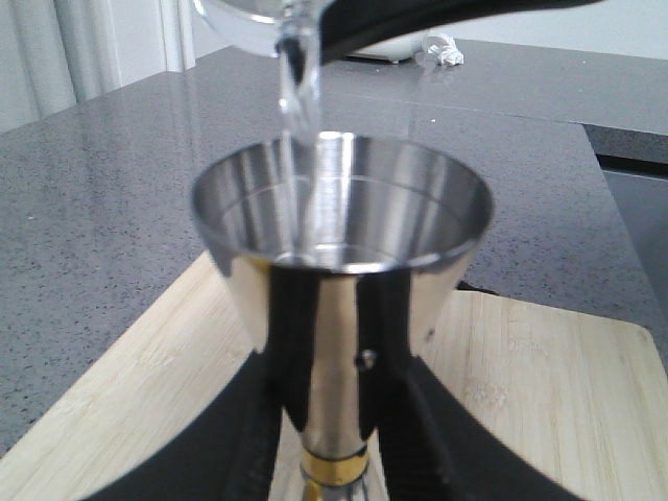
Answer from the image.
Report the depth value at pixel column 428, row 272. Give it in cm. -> 6.7cm
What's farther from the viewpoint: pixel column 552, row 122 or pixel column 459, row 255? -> Pixel column 552, row 122
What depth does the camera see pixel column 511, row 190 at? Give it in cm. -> 50.7cm
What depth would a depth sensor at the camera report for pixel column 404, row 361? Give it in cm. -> 8.5cm
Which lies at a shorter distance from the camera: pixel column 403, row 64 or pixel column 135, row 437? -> Pixel column 135, row 437
